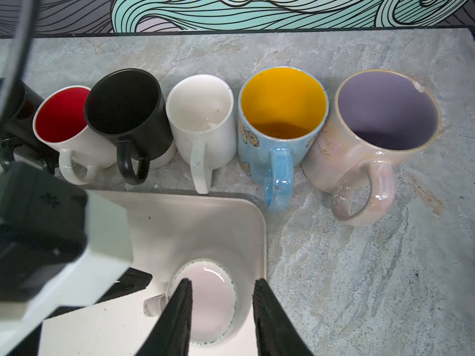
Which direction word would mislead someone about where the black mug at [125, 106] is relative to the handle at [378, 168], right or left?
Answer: Right
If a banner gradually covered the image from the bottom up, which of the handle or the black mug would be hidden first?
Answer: The handle
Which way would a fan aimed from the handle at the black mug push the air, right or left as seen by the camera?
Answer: Left
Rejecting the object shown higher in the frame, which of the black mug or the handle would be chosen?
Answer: The handle
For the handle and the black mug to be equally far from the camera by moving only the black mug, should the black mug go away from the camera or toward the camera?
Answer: Toward the camera
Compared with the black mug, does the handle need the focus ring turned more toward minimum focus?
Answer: Yes
